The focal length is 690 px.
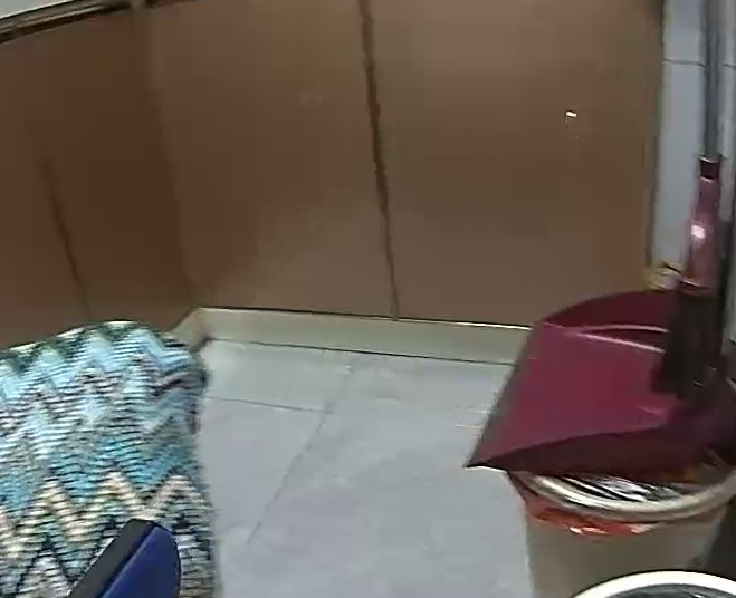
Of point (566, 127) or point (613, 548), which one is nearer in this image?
point (613, 548)

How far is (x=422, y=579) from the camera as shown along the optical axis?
2.799 feet

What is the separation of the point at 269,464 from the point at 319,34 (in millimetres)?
709

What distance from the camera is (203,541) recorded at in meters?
0.354

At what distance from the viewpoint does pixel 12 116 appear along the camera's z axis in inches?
36.41

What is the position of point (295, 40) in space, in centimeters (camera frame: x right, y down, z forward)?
(-13.0, -43.1, 109.4)

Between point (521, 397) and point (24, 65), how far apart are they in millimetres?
871

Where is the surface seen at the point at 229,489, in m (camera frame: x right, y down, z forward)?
(-0.227, 0.300, 1.059)

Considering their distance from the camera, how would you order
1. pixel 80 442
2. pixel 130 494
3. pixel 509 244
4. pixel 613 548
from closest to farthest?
pixel 130 494 → pixel 80 442 → pixel 613 548 → pixel 509 244

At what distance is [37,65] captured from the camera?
3.137ft

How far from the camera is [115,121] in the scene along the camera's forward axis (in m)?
1.150

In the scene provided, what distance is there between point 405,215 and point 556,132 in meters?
0.299

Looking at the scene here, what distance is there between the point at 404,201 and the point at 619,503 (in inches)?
28.29

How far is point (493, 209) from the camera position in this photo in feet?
3.676

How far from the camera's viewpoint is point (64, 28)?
998 mm

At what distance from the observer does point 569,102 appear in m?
0.992

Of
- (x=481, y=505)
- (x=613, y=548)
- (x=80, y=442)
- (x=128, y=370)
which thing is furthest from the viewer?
(x=481, y=505)

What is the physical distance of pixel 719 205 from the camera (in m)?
0.514

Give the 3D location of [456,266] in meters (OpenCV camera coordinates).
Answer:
(0.153, -0.058, 1.196)

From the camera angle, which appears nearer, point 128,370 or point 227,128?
point 128,370

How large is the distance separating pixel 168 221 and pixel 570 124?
2.568 feet

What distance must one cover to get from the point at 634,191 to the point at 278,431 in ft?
2.363

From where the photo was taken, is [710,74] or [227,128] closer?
[710,74]
